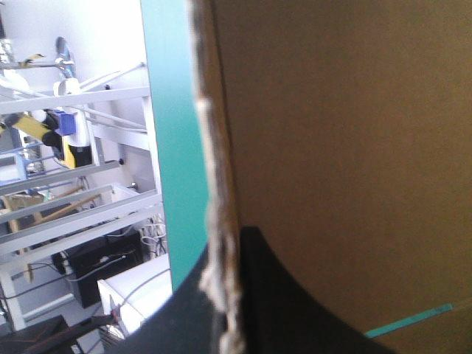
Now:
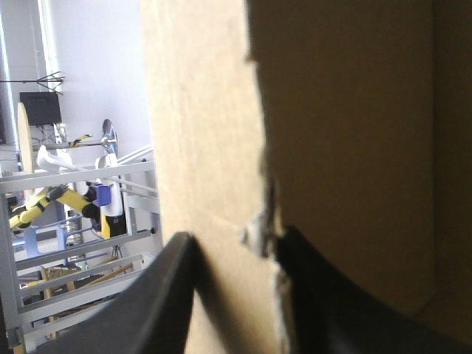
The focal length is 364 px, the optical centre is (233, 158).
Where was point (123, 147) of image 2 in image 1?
[82, 70]
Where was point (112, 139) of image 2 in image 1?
[68, 61]
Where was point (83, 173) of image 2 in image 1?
[43, 100]
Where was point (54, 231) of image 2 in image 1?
[12, 158]
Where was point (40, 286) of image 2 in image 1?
[4, 217]
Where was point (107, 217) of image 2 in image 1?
[70, 147]
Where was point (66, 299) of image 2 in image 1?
[34, 232]
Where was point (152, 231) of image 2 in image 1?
[121, 162]
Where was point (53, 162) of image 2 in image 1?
[6, 86]
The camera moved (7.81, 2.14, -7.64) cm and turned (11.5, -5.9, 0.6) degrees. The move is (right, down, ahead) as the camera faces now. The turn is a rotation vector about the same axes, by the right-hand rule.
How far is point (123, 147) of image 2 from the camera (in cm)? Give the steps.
In image 1: (82, 70)
Lens distortion: small
With the camera's turn undone = (82, 70) rotated by (-11.5, 5.9, -0.6) degrees = (127, 148)
Parallax in x = 127 - 123 = 4 px, too small to triangulate
Depth by eye: about 380.8 cm
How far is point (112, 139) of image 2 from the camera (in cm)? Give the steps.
In image 1: (68, 61)
Lens distortion: small
With the camera's turn undone = (68, 61) rotated by (-11.5, 5.9, -0.6) degrees = (115, 140)
Parallax in x = 115 - 112 = 3 px, too small to triangulate
Depth by eye: about 398.7 cm
